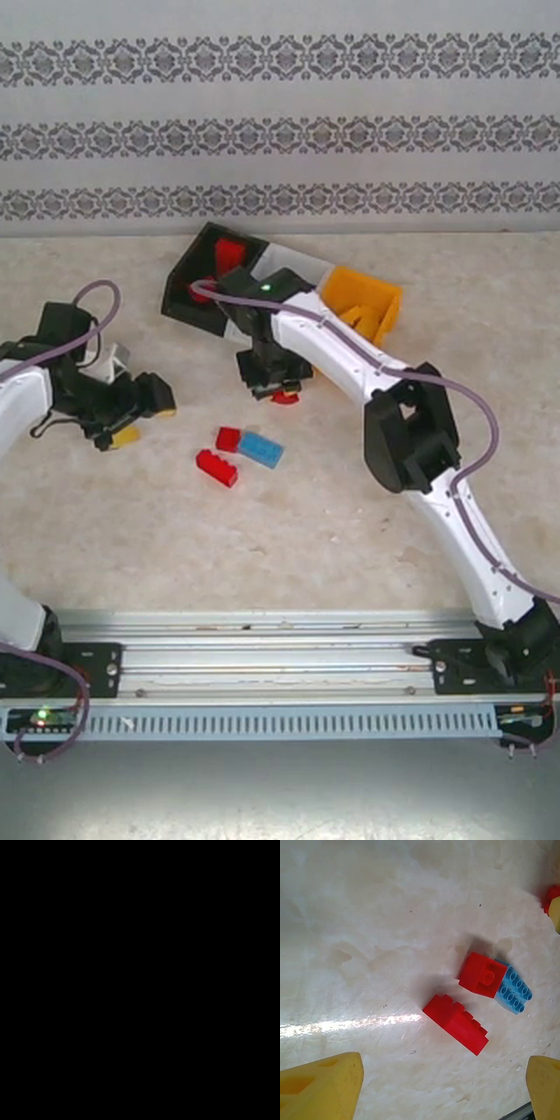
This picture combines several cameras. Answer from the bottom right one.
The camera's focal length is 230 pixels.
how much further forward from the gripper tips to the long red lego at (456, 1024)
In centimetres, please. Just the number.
8.1
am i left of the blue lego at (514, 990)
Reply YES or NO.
YES
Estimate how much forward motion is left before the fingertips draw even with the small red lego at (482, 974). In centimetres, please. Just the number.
10.7
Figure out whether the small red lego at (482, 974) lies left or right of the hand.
right
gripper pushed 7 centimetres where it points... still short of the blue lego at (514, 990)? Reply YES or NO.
YES
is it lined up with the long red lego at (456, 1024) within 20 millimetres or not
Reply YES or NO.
NO
